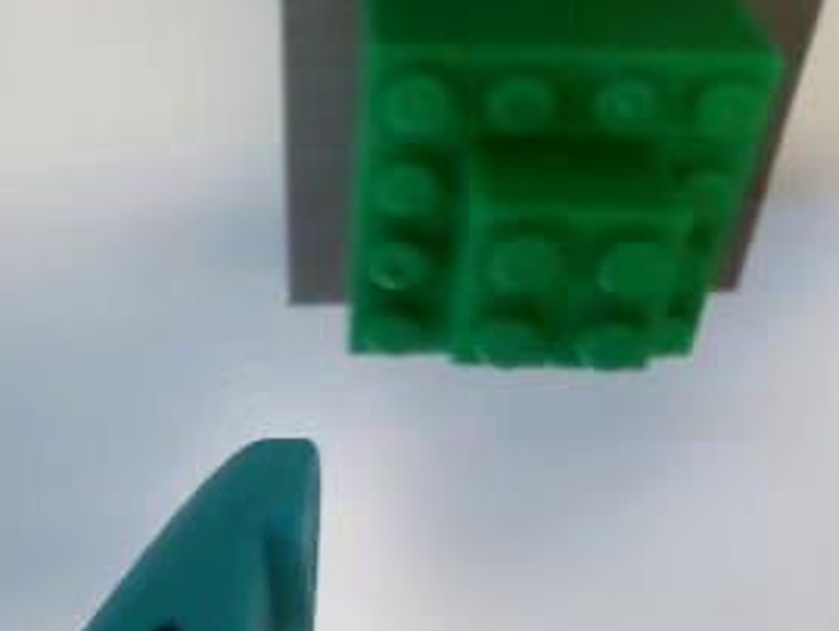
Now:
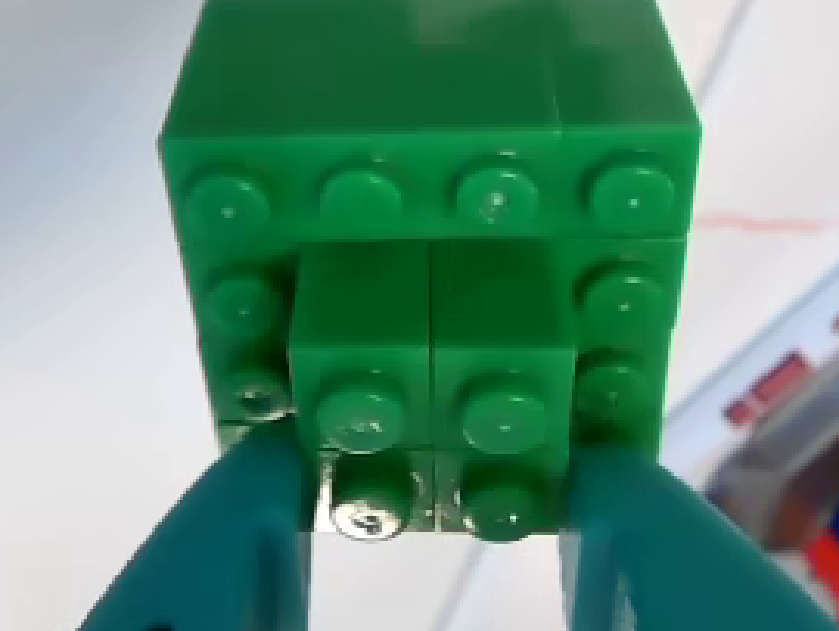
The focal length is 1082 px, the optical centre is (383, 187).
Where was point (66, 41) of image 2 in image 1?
out of view
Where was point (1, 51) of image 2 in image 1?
out of view
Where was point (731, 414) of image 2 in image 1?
out of view
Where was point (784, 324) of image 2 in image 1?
out of view
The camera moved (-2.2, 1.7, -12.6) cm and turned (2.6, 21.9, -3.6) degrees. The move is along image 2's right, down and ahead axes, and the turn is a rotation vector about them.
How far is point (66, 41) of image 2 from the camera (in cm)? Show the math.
In image 1: out of view, so can't triangulate
Depth by eye ≈ 19.7 cm
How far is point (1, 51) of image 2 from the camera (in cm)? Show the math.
In image 1: out of view, so can't triangulate
Depth by eye ≈ 19.4 cm
